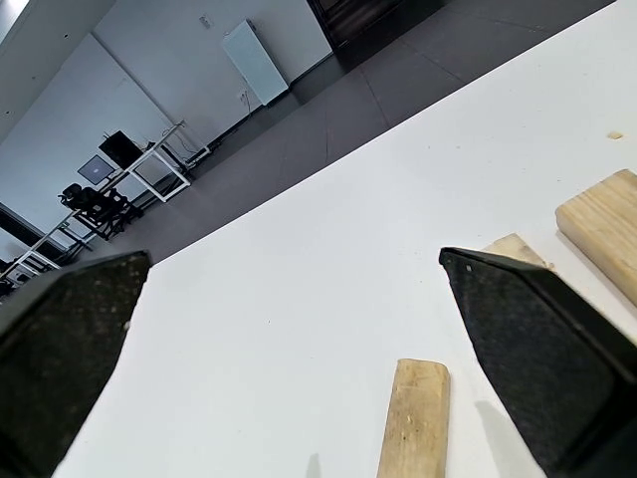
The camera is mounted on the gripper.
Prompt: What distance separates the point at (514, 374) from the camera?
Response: 2.6 in

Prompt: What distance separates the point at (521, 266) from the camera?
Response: 2.7 in

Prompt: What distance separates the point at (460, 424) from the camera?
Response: 5.4 in

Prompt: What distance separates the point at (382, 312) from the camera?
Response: 8.0 in

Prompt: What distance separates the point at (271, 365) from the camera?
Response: 9.1 in

